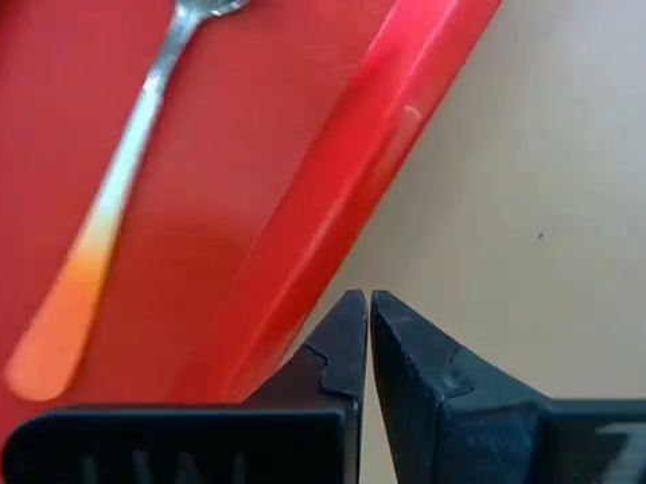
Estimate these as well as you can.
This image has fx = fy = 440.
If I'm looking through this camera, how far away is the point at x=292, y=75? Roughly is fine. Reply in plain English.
Looks like 5 inches.
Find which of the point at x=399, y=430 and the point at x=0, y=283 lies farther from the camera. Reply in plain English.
Probably the point at x=0, y=283.
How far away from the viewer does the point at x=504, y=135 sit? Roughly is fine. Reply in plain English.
Somewhere near 5 inches.
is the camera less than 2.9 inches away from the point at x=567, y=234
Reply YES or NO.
NO
